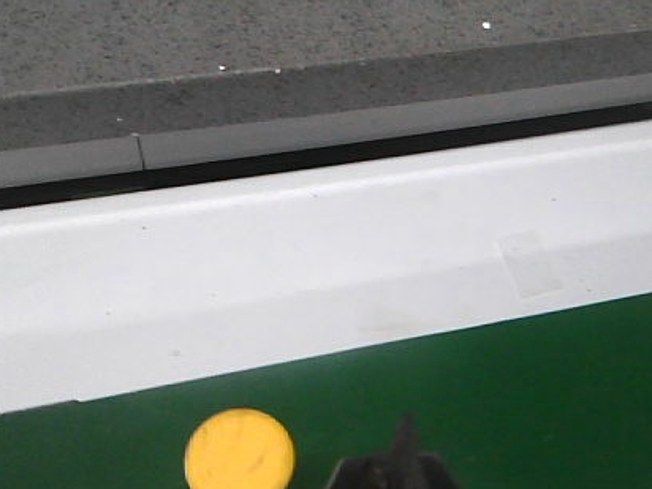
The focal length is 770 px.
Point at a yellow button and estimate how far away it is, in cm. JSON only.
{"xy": [241, 453], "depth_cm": 29.0}
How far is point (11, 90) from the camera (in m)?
0.394
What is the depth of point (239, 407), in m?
0.360
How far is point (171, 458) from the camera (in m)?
0.346
